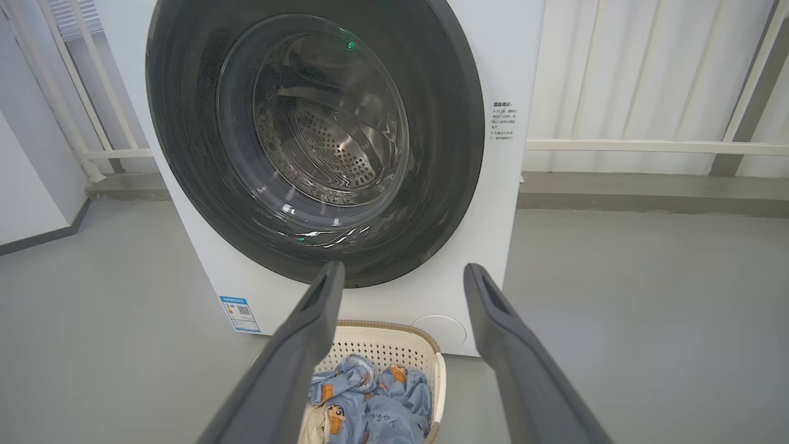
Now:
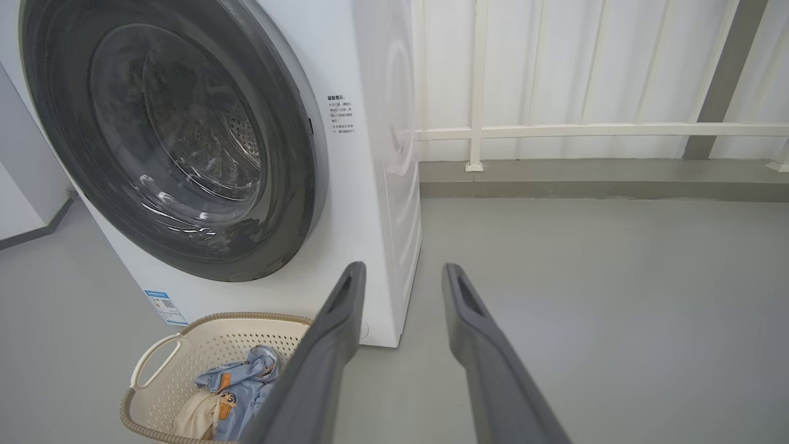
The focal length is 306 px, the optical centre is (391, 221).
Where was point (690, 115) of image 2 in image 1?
[724, 134]
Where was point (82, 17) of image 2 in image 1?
[238, 2]
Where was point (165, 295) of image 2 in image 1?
[244, 301]
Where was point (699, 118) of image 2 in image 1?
[734, 138]
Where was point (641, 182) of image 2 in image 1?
[678, 196]
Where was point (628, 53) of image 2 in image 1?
[669, 75]
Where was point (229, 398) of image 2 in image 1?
[337, 411]
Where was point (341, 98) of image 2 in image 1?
[508, 105]
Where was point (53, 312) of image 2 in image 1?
[94, 319]
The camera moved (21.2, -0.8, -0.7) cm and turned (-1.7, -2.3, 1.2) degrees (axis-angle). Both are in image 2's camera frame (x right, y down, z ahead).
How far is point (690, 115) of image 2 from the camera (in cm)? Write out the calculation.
Same point in image 1: (724, 134)
Lens distortion: too large to triangulate
Depth by eye ≈ 98.3 cm
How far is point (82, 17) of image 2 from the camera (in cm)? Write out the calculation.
Same point in image 1: (238, 2)
Lens distortion: too large to triangulate
Depth by eye ≈ 34.9 cm
